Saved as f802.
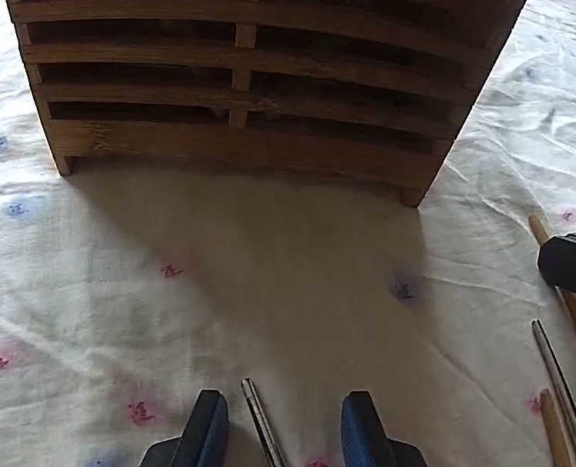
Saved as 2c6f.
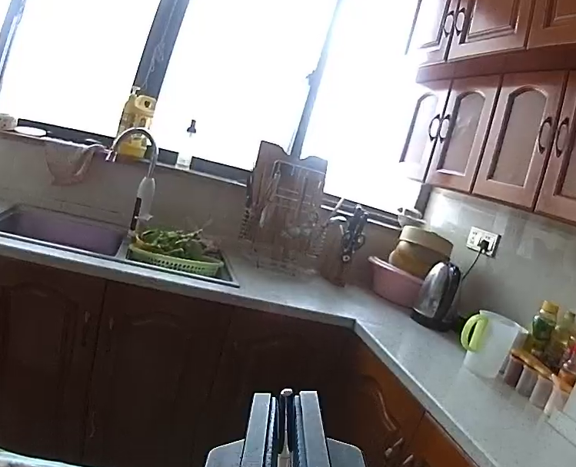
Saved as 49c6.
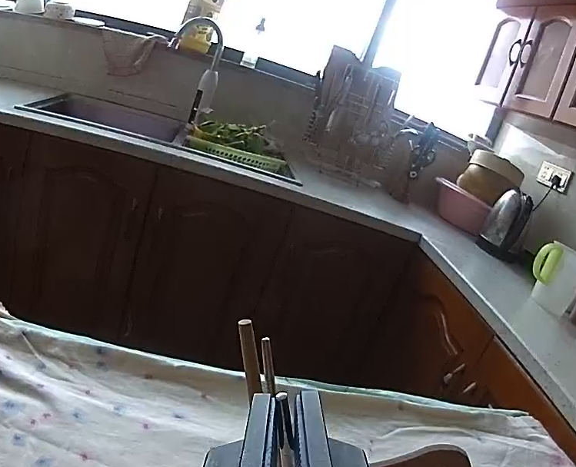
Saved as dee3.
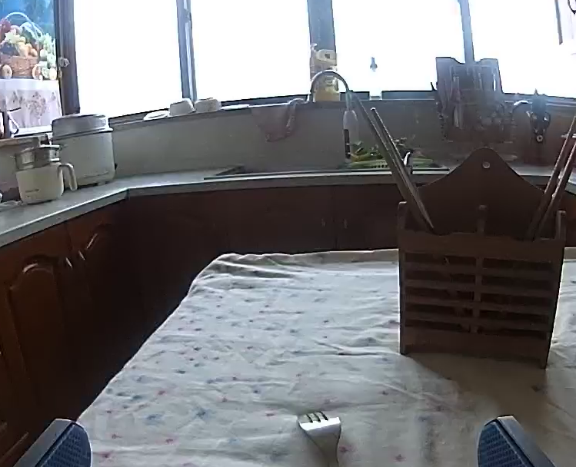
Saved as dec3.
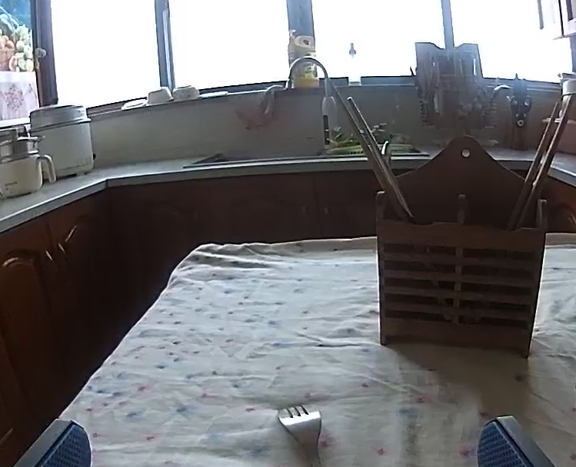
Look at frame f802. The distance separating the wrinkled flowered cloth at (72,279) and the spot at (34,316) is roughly 1.7 cm.
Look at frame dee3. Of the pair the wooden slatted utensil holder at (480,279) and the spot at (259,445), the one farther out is the wooden slatted utensil holder at (480,279).
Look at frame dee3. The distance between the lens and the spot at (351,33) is 202.5 cm.
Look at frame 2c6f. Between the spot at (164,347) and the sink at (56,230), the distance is 59.4 cm.
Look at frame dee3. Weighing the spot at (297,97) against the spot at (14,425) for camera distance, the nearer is the spot at (14,425).
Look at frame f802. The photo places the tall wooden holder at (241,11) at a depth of 11.6 cm.
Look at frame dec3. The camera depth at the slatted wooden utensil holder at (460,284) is 38.2 cm.
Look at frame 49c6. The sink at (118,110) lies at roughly 145.4 cm from the camera.
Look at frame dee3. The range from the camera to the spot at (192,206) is 153.5 cm.
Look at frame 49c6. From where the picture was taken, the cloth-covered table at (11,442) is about 29.7 cm away.
